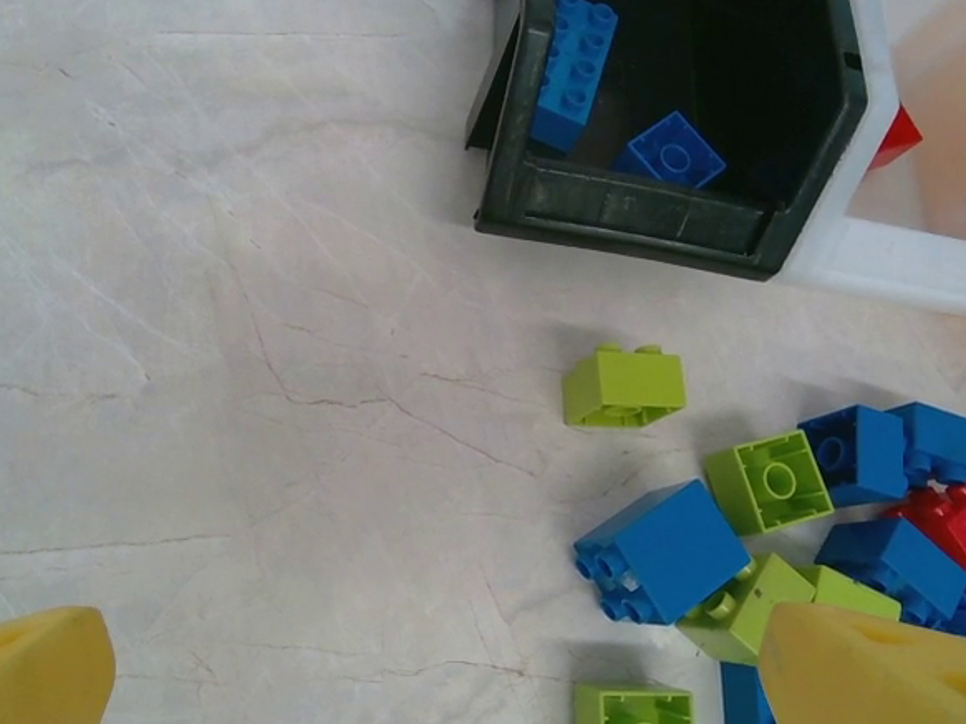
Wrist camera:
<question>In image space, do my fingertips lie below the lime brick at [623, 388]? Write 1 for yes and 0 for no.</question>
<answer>1</answer>
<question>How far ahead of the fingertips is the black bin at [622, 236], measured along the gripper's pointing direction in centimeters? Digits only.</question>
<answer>17.0</answer>
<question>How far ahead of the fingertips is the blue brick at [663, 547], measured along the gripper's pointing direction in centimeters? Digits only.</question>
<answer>9.6</answer>
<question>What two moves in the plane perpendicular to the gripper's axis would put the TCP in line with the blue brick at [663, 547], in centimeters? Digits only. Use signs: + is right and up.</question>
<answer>[+7.4, -6.2]</answer>
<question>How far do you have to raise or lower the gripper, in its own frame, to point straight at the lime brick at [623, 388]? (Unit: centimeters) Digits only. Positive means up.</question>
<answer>-2.2</answer>
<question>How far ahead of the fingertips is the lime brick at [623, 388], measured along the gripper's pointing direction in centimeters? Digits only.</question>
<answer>13.0</answer>
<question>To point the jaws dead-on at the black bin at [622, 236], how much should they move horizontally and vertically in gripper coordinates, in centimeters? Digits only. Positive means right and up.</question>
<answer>[+7.0, +2.1]</answer>
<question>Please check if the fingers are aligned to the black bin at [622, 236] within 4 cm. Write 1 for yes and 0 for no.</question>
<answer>0</answer>
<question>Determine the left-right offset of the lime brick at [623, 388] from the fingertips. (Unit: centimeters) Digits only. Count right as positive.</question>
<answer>+6.5</answer>
